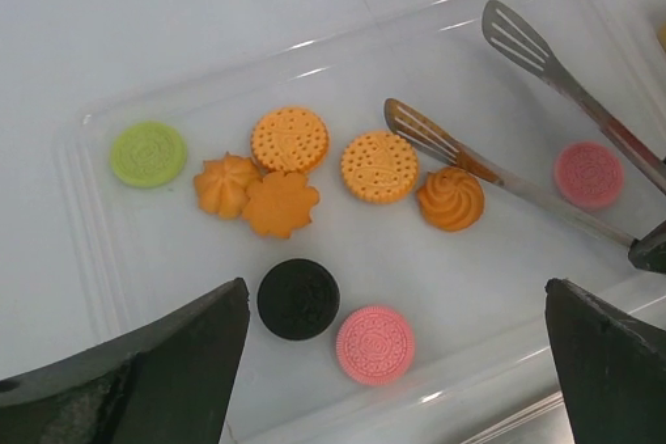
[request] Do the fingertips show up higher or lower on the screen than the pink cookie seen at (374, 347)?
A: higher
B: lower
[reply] A
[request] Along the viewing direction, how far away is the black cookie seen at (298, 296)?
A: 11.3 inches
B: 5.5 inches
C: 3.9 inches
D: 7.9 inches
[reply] A
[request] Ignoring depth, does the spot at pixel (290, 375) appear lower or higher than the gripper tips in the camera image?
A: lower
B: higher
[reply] A
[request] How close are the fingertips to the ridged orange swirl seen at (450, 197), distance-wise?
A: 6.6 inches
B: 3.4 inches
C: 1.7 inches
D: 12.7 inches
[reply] A
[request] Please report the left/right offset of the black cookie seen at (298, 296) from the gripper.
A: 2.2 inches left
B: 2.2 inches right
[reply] A
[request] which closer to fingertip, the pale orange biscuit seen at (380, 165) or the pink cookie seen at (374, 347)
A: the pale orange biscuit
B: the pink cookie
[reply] B
